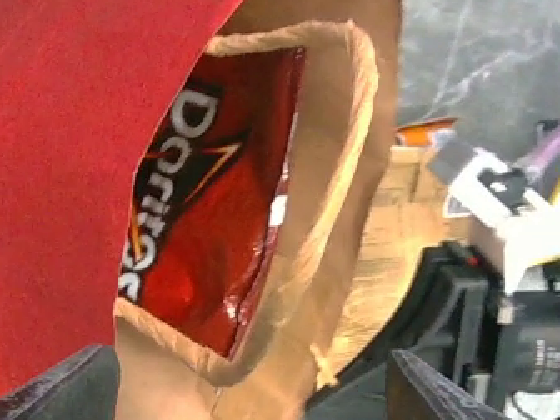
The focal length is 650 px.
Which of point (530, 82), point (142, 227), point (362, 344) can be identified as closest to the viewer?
point (142, 227)

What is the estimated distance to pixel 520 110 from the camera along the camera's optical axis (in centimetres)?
69.6

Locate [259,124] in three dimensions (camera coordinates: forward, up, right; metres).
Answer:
(0.326, 0.041, -0.010)

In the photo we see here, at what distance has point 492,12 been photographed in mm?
671

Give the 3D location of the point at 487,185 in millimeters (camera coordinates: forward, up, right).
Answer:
(324, 11, 102)

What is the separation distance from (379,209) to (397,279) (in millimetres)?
62

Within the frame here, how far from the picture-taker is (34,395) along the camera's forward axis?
0.360 feet

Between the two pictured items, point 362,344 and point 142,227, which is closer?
point 142,227

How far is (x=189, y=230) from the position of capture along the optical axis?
1.166ft

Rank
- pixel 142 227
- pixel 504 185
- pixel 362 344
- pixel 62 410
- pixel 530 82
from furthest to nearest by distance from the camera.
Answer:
pixel 530 82
pixel 362 344
pixel 142 227
pixel 504 185
pixel 62 410

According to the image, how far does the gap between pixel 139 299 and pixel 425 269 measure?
0.160m

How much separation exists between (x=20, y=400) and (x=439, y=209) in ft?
1.640

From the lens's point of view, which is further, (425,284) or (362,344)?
(362,344)

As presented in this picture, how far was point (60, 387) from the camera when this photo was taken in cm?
11.4

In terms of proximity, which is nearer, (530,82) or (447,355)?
(447,355)

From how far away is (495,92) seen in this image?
675mm

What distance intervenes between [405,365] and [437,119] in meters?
0.482

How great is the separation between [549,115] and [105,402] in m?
0.686

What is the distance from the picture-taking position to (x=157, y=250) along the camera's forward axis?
0.362 meters

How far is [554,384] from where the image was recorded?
34.8 centimetres

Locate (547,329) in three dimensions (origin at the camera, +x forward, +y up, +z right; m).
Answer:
(0.341, -0.063, 0.142)

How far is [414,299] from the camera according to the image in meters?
0.358

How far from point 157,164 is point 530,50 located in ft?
1.638
